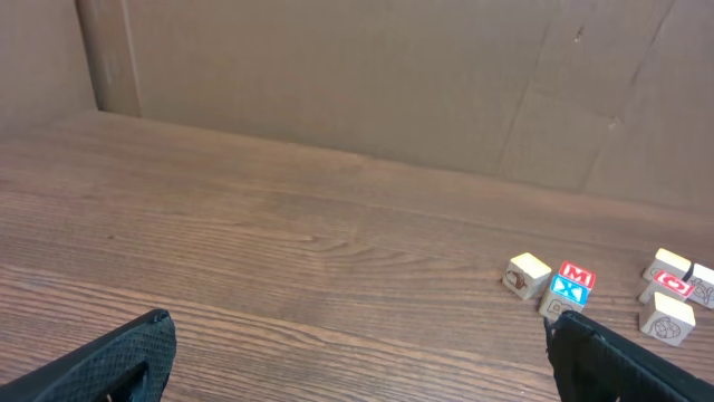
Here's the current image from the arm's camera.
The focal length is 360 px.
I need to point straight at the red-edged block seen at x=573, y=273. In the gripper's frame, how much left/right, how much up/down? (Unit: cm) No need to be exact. 21 cm to the right, then 15 cm down
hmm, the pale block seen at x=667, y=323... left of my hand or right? Right
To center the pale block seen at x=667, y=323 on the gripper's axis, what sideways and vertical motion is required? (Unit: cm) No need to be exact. 28 cm to the right, then 17 cm down
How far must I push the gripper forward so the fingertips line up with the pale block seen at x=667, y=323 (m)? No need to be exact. 0.17 m
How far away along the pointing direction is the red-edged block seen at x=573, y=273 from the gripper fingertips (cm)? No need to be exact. 22 cm
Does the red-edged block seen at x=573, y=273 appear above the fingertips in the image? Yes
